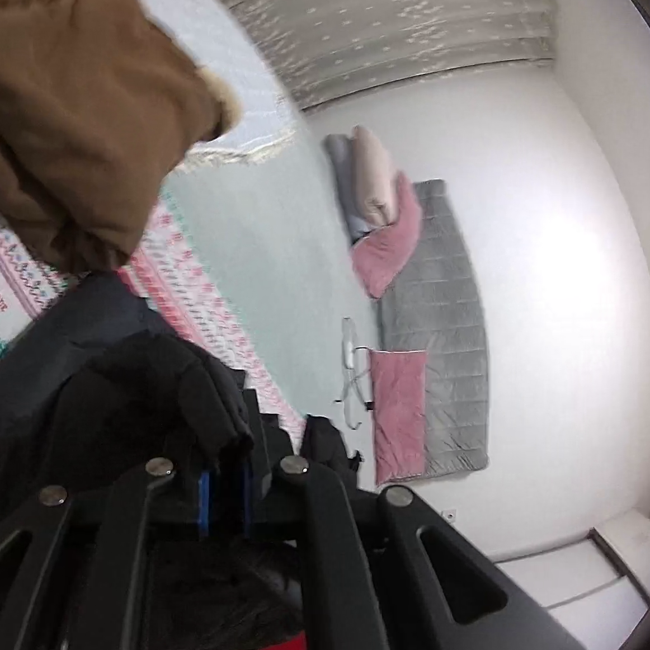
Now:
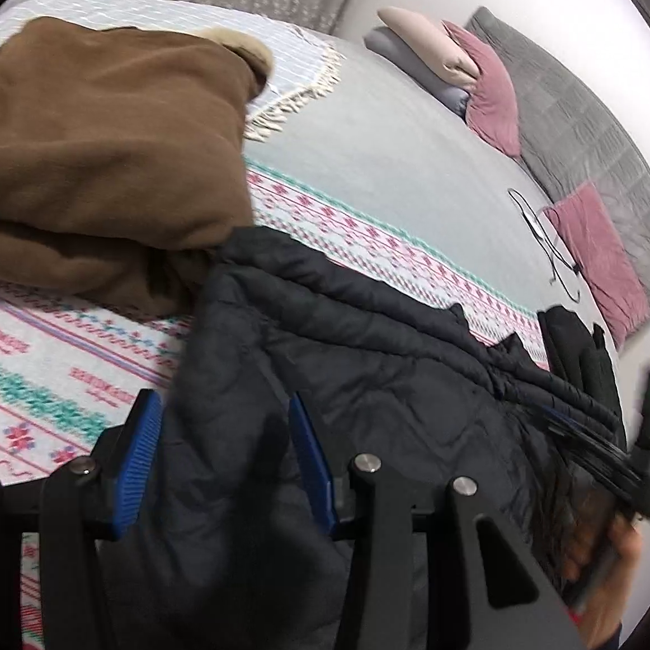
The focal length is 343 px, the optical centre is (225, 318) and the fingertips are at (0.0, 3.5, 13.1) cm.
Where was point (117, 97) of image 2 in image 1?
[122, 94]
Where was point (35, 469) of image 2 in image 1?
out of view
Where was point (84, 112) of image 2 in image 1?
[98, 96]
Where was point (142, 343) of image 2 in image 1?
[26, 273]
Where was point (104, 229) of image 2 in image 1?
[59, 192]
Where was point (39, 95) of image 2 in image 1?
[82, 56]
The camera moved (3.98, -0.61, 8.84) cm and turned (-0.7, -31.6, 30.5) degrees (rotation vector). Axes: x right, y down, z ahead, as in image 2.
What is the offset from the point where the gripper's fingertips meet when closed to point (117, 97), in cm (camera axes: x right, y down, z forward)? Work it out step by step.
Same point in image 1: (122, 94)
Lens distortion: too large to triangulate
Depth by eye ≈ 21.3 cm
Right of the camera ≈ -8.3 cm
Down from the camera ≈ -17.0 cm
Offset = (right, down, depth) - fingertips = (-8.3, -17.0, 21.3) - (0.0, 3.5, 13.1) = (-8.3, -20.5, 8.2) cm
If I closed now, would that point be between the fingertips? no
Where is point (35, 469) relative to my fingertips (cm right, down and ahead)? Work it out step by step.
Same point in image 1: out of view, so can't triangulate
Depth by eye ≈ 14.8 cm
Right of the camera ≈ -10.1 cm
Down from the camera ≈ 8.0 cm
Offset = (right, down, depth) - fingertips = (-10.1, 8.0, 14.8) - (0.0, 3.5, 13.1) = (-10.1, 4.5, 1.7) cm
If I closed now, would that point be between the fingertips? no
